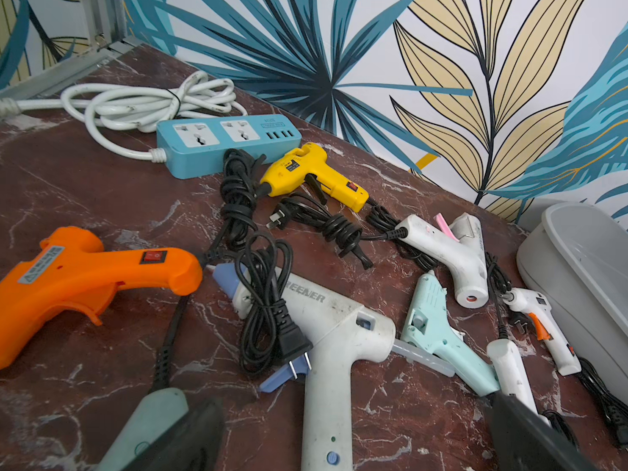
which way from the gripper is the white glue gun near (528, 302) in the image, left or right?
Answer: right
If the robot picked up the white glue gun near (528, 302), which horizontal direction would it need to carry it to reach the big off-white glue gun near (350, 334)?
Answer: left
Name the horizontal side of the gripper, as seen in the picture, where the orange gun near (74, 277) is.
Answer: left
